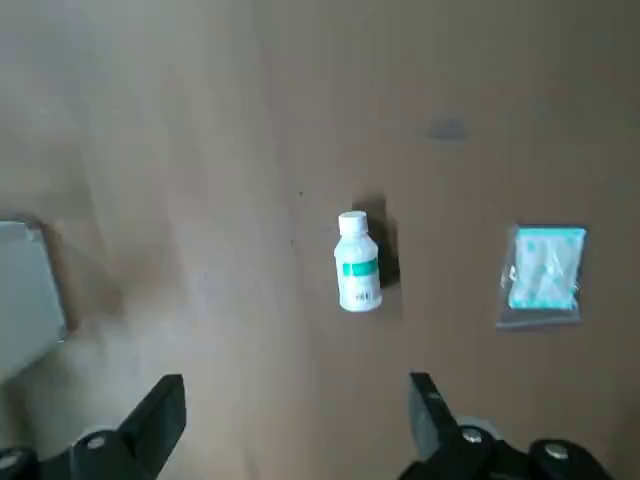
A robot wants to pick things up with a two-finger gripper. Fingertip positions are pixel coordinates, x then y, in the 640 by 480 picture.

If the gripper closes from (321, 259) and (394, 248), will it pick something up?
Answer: Yes

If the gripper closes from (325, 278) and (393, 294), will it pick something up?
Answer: Yes

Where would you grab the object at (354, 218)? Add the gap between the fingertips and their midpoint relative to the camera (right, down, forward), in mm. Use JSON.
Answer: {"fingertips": [[326, 258], [387, 254]], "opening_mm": 65, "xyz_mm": [38, 16, 418]}

